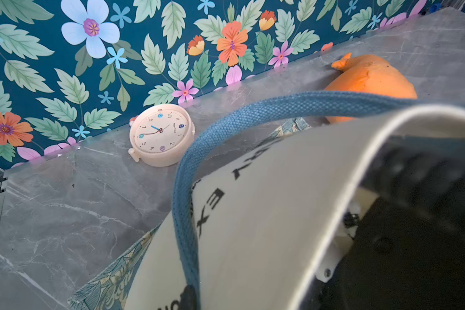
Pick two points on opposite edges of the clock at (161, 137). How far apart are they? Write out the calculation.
Physical span ≈ 12.9 cm
Opposite edges: (160, 166), (164, 104)
Apparent span = √((164 - 160)² + (166 - 104)²) = 62 px
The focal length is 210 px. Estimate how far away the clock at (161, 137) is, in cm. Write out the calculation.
Depth = focal length × physical span / apparent span = 210 × 12.9 / 62 = 43.7 cm
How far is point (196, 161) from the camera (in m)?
0.14
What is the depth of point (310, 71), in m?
0.49
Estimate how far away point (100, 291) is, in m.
0.32
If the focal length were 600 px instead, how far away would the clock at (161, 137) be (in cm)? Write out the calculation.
Depth = focal length × physical span / apparent span = 600 × 12.9 / 62 = 124.8 cm
